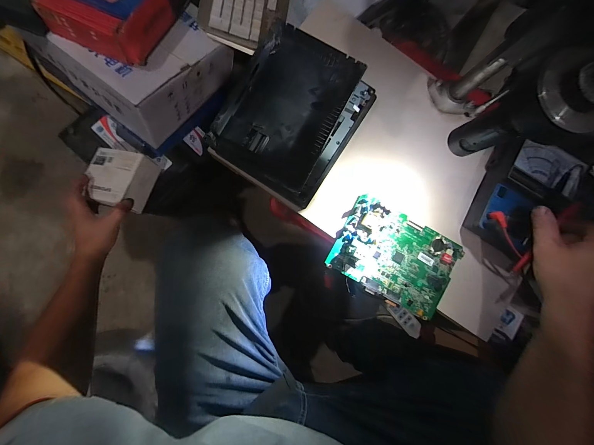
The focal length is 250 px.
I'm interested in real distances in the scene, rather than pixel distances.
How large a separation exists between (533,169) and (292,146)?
1.128ft

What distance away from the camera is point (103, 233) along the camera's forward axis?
445mm

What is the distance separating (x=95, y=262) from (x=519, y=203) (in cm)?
66.2

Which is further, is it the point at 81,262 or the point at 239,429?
the point at 81,262

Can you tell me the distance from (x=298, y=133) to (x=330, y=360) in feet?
2.321

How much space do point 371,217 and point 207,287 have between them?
0.761ft

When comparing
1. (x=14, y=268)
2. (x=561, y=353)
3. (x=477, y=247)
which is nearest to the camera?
(x=561, y=353)

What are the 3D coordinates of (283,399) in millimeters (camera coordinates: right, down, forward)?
(-21, 281, 401)

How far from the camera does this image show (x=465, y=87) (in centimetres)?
35.1

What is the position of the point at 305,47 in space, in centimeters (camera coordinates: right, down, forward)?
(1.2, -23.7, 34.1)

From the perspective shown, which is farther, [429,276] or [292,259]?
[292,259]

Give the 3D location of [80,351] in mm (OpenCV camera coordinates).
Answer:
(-323, 193, 378)

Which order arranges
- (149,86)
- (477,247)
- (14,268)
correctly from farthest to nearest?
1. (14,268)
2. (149,86)
3. (477,247)

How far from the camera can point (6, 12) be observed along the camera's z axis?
38.3 cm

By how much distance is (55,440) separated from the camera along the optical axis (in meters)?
0.234

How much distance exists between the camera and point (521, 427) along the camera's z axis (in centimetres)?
32.0

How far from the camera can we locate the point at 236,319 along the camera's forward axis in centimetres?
32.4

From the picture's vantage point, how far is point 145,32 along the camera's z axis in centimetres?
41.3

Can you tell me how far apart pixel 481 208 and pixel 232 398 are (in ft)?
1.483

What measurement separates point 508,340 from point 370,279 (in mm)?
687

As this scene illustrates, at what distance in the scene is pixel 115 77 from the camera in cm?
41.8

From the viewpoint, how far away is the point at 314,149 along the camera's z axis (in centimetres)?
34.0

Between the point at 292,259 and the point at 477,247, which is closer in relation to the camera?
the point at 477,247
